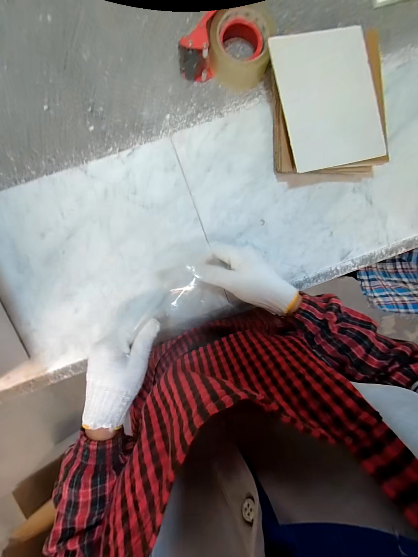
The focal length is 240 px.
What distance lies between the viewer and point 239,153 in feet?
1.32

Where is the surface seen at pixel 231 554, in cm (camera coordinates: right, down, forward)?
(1.3, 15.5, 13.3)

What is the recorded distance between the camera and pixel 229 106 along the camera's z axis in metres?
0.42

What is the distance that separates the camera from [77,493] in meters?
0.24

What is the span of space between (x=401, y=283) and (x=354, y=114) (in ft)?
1.43

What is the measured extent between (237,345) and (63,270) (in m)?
0.31

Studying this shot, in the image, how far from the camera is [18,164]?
38.9 cm

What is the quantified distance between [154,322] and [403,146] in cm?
54.1

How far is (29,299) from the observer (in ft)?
1.27

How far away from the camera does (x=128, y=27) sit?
0.40 m

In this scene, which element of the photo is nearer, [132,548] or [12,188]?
[132,548]

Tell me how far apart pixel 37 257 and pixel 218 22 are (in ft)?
1.54

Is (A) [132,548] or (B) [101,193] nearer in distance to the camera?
(A) [132,548]

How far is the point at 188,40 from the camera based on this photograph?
35.1 centimetres

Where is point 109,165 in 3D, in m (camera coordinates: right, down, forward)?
(-0.165, -0.188, 0.392)

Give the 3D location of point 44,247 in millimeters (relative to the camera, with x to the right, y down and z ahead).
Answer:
(-270, -51, 388)

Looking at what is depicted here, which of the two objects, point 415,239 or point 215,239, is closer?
point 215,239

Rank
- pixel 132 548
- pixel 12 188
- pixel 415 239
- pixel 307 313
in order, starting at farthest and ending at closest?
pixel 415 239 > pixel 12 188 > pixel 307 313 > pixel 132 548

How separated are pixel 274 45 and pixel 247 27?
0.07 m

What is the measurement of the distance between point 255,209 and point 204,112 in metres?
0.19

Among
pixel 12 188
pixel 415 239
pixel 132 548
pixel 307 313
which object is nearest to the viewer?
pixel 132 548

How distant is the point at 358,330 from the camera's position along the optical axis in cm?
29.6

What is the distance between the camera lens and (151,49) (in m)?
0.40
